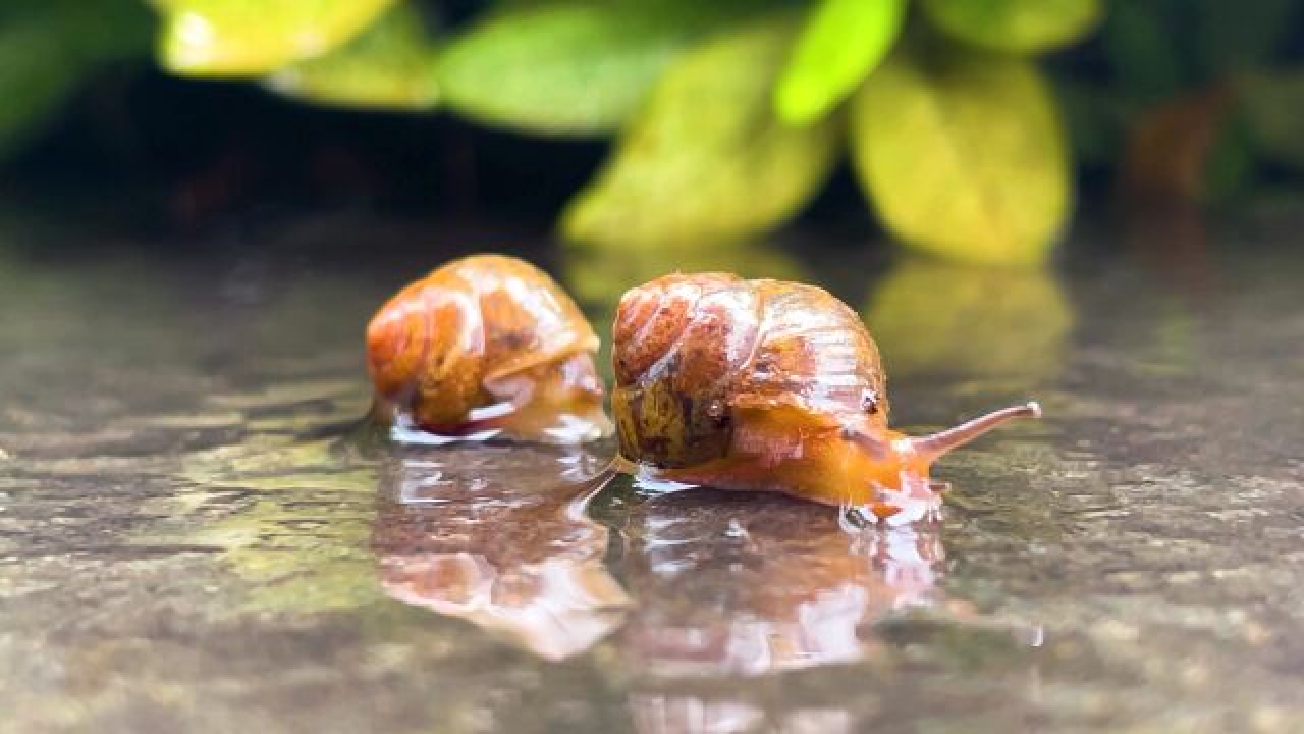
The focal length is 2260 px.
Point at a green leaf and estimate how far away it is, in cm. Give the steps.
Location: (708, 153)
Edge pixels: (573, 239), (791, 37)
Span in the image = √((791 - 573)² + (239 - 37)²) = 297 px
Real span ≈ 2.9 cm
Depth = focal length · real span / span in the image = 2260 · 2.9 / 297 = 22.1 cm
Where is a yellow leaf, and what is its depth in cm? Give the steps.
Location: (964, 155)
Edge pixels: (871, 76), (1056, 233)
Span in the image = √((1056 - 871)² + (233 - 76)²) = 243 px
Real span ≈ 2.3 cm
Depth = focal length · real span / span in the image = 2260 · 2.3 / 243 = 21.4 cm
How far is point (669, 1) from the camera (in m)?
0.231
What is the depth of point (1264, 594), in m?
0.124
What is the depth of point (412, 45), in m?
0.225
